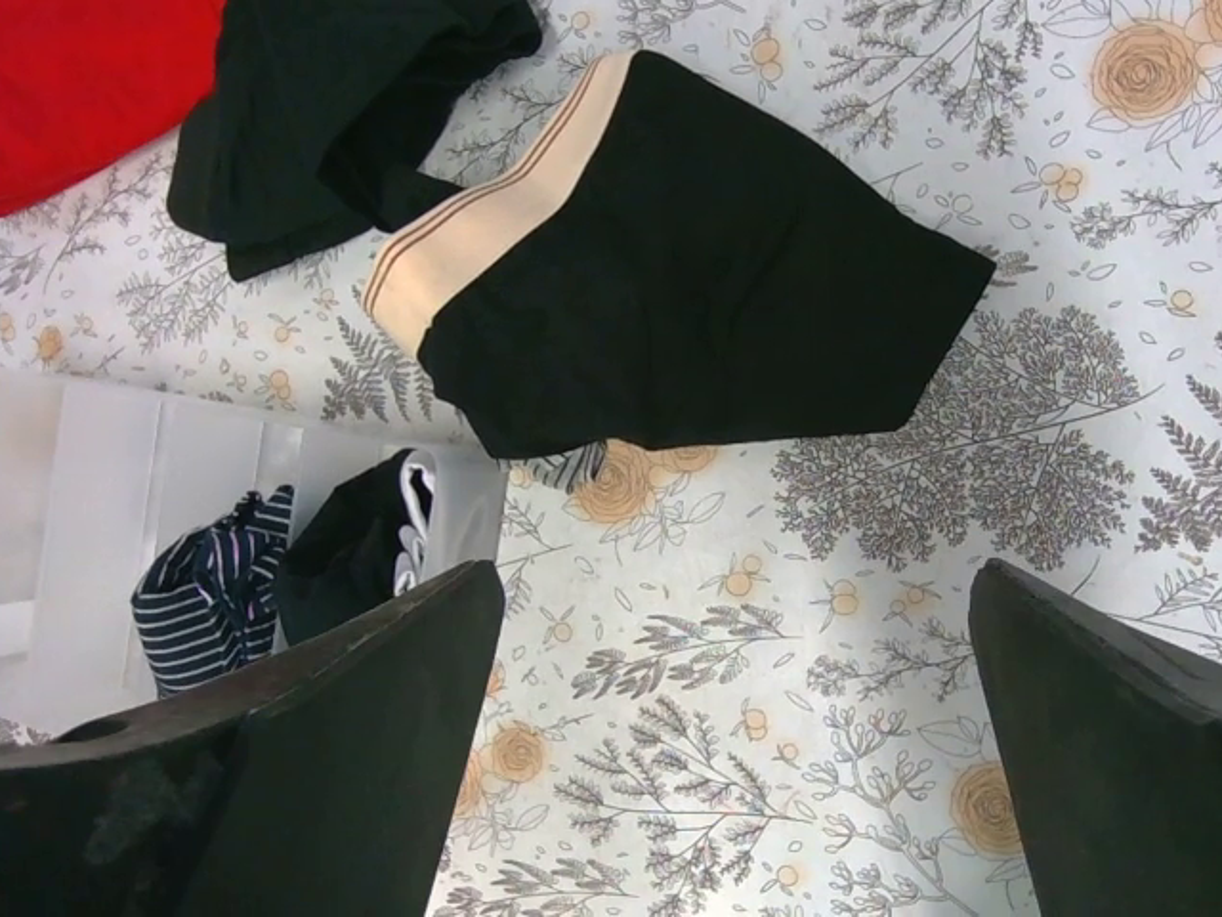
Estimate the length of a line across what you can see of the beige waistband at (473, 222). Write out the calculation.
Physical size ≈ 14.5 cm
Endpoints: (378, 321), (629, 64)
Apparent size = √((629 - 378)² + (321 - 64)²) = 359 px
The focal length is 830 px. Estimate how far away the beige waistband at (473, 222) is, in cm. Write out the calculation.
Depth = focal length × physical size / apparent size = 830 × 14.5 / 359 = 33.5 cm
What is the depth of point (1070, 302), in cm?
33.3
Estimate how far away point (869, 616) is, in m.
0.35
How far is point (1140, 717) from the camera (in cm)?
8.5
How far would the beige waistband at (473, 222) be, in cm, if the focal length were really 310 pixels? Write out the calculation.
Depth = focal length × physical size / apparent size = 310 × 14.5 / 359 = 12.5 cm
